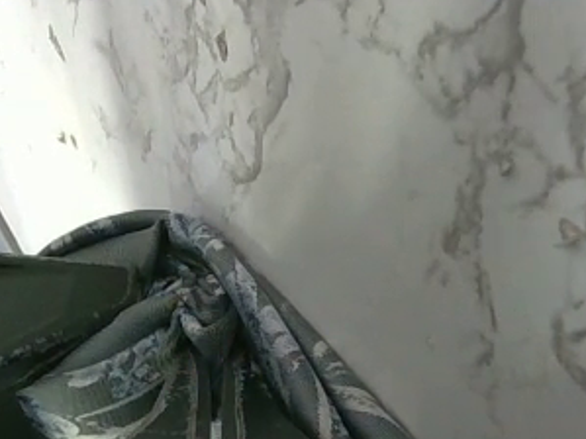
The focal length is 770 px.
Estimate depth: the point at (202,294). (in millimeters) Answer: 139 mm
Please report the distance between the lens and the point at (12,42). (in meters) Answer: 0.253 m
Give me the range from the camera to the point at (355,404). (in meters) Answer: 0.112 m
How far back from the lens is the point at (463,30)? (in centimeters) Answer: 7.2 cm
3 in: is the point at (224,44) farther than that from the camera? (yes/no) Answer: yes
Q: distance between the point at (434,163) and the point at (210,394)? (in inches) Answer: 2.5 in
